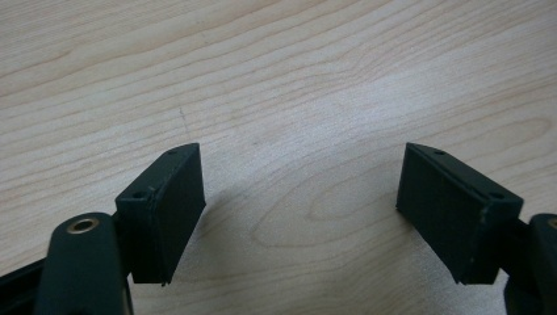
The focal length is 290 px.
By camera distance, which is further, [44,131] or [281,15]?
[281,15]

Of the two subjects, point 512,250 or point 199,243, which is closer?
point 512,250

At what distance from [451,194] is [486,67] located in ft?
0.30

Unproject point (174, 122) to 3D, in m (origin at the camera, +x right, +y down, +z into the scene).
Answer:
(-0.046, -0.015, 0.124)

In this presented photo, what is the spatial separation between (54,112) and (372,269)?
0.498ft

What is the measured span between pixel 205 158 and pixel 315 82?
5.9 cm

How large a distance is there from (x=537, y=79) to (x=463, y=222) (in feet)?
0.33

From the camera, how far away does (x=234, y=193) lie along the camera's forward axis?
0.354 feet

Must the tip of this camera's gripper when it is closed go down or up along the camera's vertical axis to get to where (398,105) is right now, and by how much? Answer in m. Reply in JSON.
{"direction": "up", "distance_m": 0.030}

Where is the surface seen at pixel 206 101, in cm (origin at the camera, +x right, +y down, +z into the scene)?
(-3.2, -2.5, 12.8)

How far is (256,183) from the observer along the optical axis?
0.358 feet

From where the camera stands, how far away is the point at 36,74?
0.14 metres

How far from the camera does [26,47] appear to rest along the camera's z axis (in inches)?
5.99

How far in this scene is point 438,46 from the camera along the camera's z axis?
0.13 m

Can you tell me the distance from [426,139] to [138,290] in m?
0.12

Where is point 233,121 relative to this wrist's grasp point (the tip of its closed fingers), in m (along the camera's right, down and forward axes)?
(-0.029, -0.023, 0.009)

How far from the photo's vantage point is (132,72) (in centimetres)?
13.9

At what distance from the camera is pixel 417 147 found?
83mm

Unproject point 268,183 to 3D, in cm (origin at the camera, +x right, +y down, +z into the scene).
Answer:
(-0.4, 1.0, 10.9)

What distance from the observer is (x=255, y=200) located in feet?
0.35

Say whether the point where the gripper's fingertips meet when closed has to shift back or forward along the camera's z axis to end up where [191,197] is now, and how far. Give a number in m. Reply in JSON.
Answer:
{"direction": "back", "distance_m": 0.031}

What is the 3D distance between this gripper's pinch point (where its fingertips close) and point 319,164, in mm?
8

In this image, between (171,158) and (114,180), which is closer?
(171,158)

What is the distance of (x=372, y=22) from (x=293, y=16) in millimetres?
41

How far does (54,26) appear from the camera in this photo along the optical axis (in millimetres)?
159

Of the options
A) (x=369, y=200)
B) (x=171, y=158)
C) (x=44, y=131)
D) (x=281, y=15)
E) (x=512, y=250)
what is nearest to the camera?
(x=512, y=250)

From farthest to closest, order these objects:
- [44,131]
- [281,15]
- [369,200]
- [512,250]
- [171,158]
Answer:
1. [281,15]
2. [44,131]
3. [369,200]
4. [171,158]
5. [512,250]
